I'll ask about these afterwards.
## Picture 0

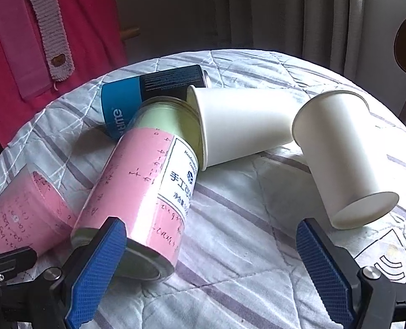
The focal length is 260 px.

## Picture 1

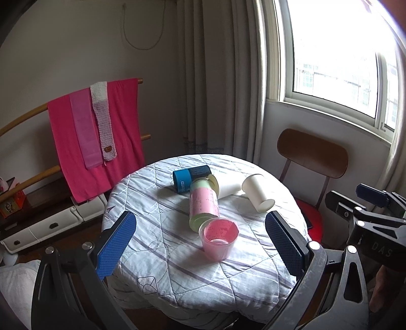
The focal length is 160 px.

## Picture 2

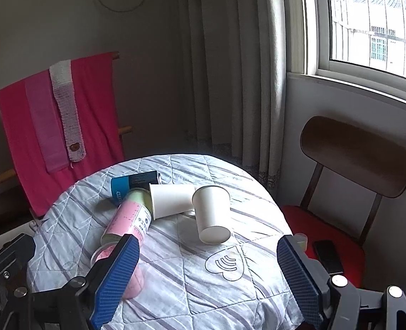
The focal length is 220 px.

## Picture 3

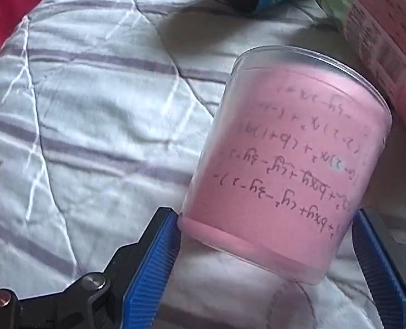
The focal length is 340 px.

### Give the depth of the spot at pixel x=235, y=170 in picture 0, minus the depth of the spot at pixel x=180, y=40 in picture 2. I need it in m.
-1.120

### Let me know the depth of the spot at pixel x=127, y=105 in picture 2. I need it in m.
1.474

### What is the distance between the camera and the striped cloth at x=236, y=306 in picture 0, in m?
0.142

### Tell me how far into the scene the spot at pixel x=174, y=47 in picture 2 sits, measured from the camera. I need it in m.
1.489

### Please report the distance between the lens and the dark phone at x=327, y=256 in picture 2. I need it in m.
0.584

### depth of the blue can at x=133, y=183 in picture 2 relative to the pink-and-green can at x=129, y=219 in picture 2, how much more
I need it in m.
0.110

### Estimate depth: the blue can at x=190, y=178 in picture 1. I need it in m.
0.438

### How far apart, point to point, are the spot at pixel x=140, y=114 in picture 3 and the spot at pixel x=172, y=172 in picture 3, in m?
0.044

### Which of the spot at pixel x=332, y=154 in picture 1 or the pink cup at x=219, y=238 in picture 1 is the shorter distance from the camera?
pink cup at x=219, y=238 in picture 1

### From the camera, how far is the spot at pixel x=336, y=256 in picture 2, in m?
0.574

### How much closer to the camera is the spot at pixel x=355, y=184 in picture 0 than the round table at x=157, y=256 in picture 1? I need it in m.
0.134

